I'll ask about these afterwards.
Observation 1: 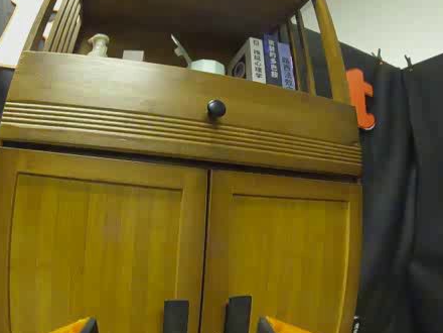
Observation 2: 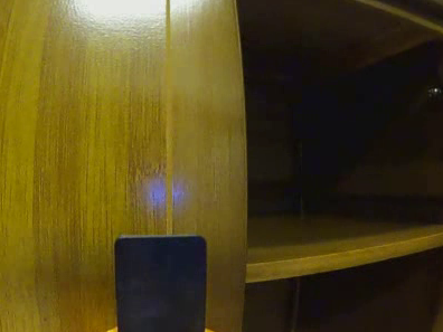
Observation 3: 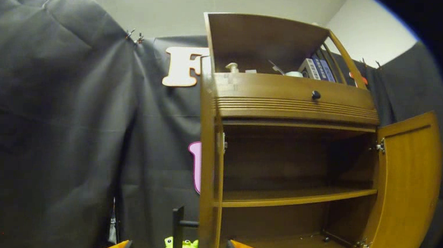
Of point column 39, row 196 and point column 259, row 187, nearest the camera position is point column 39, row 196.
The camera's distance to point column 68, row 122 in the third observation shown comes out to 41 cm.
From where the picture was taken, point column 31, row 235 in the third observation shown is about 18 cm away.
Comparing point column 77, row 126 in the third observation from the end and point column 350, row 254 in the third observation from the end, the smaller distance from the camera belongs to point column 77, row 126 in the third observation from the end.
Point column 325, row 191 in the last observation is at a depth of 51 cm.
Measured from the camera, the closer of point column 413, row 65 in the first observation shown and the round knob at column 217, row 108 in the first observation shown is the round knob at column 217, row 108 in the first observation shown.
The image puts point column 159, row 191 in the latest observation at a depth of 74 cm.
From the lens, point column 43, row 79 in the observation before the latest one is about 13 cm away.
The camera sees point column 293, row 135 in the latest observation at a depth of 63 cm.
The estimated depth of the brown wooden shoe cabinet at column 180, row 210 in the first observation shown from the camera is 37 cm.
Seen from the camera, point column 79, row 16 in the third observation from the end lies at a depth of 69 cm.
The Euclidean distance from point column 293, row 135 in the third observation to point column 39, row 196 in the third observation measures 80 cm.
